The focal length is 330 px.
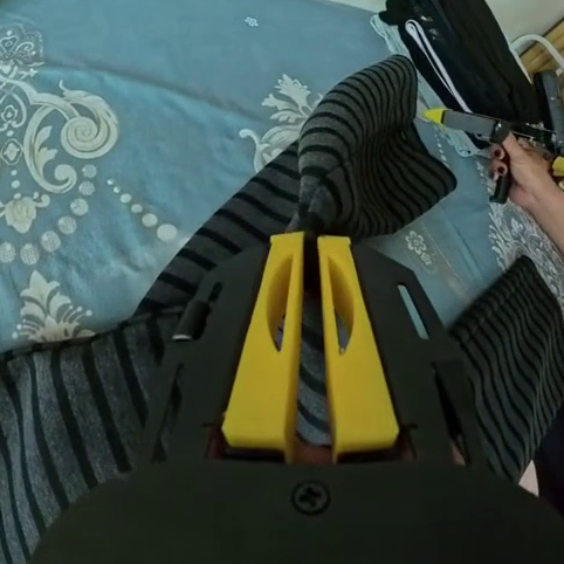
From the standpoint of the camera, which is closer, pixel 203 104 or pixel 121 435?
pixel 121 435

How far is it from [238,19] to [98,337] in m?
0.570

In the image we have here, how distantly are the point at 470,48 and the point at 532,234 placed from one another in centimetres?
47.9

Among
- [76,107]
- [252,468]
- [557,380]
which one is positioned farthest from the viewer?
[557,380]

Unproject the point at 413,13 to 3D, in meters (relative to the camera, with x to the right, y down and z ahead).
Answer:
(0.305, -0.634, 0.575)

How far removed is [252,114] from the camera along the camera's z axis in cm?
43.5

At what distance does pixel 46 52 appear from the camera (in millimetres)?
325

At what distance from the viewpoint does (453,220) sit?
0.543 metres

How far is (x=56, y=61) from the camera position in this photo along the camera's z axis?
0.330m

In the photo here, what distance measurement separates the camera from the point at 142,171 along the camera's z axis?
0.352 m

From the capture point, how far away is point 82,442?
0.238 meters

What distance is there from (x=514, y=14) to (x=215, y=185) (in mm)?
1543

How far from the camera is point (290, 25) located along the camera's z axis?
0.532 metres

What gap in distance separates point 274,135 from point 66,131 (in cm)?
28.0

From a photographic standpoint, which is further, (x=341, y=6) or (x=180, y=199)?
(x=341, y=6)

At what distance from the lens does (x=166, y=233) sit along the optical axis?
1.140ft

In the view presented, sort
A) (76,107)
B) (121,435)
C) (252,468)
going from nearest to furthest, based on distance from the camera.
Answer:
(252,468) → (121,435) → (76,107)

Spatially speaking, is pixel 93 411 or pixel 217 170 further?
pixel 217 170

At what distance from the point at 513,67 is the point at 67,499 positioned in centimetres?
106.2

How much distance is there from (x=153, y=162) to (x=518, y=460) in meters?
0.688

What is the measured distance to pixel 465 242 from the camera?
1.770 ft

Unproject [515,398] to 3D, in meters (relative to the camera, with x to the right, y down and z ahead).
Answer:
(0.383, 0.204, 0.447)

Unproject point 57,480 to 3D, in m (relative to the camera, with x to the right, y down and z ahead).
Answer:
(-0.194, 0.173, 0.218)
